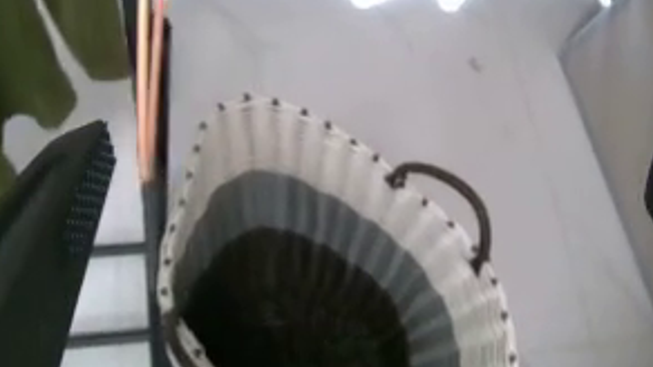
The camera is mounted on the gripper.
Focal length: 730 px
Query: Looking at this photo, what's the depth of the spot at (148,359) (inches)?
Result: Looks like 45.0 in.
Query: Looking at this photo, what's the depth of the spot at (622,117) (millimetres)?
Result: 1416 mm, roughly.
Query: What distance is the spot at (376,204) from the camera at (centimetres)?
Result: 90.7 cm, roughly.
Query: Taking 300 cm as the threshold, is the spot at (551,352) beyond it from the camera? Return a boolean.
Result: False
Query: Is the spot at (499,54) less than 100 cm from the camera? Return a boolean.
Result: False
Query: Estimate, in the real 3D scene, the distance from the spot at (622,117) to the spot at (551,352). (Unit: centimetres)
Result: Roughly 48.4 cm.
